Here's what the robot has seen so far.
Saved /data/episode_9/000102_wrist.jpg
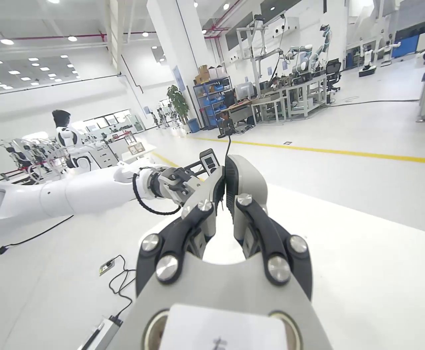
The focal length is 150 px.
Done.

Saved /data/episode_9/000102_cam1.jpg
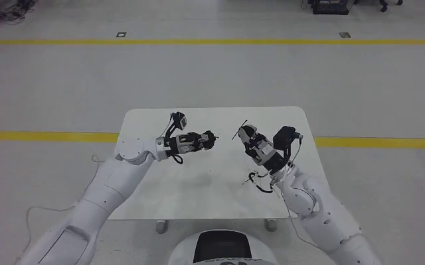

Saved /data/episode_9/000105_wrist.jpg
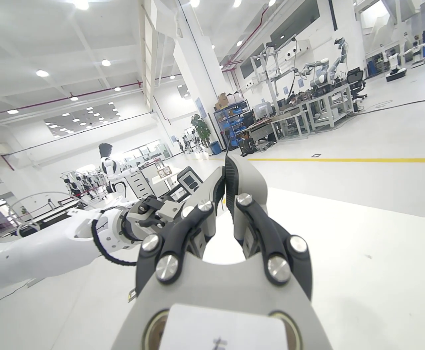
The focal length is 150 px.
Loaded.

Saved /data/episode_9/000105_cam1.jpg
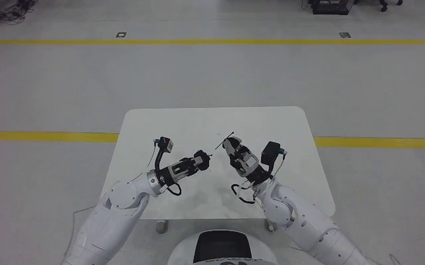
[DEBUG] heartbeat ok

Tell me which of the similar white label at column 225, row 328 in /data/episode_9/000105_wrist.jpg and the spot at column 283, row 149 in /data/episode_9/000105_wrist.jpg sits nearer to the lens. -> the similar white label at column 225, row 328 in /data/episode_9/000105_wrist.jpg
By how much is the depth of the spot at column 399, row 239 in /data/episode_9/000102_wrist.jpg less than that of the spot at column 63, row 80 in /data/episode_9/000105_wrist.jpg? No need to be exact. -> 4.5 metres
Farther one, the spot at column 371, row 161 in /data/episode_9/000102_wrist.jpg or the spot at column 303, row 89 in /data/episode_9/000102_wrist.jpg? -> the spot at column 303, row 89 in /data/episode_9/000102_wrist.jpg
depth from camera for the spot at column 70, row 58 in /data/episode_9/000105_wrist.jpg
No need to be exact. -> 4.2 metres
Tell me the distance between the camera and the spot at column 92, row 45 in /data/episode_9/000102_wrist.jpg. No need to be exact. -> 5.2 metres
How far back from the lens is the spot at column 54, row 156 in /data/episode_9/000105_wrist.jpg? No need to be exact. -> 5.4 metres
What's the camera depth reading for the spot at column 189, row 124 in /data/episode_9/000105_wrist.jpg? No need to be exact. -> 6.7 metres
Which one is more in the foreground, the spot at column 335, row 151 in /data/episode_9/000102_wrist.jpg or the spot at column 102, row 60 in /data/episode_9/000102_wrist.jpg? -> the spot at column 335, row 151 in /data/episode_9/000102_wrist.jpg
